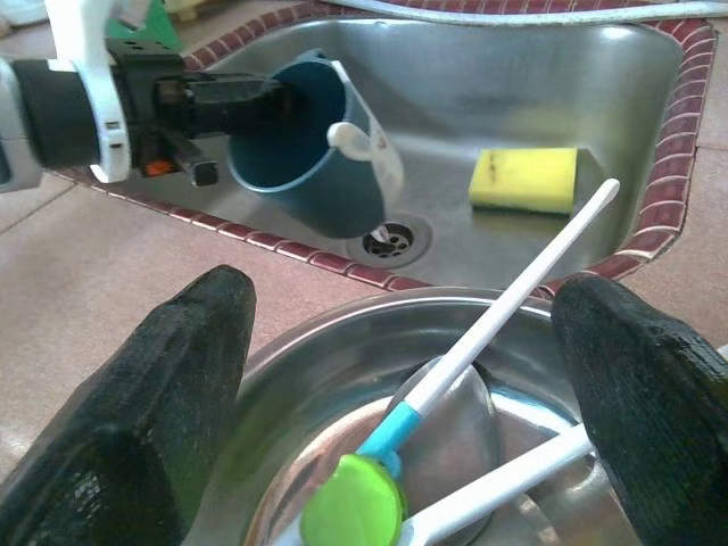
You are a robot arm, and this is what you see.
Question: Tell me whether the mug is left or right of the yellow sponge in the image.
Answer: left

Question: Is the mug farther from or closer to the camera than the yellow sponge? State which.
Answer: closer

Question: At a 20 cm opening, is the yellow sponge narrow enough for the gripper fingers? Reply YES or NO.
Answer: YES

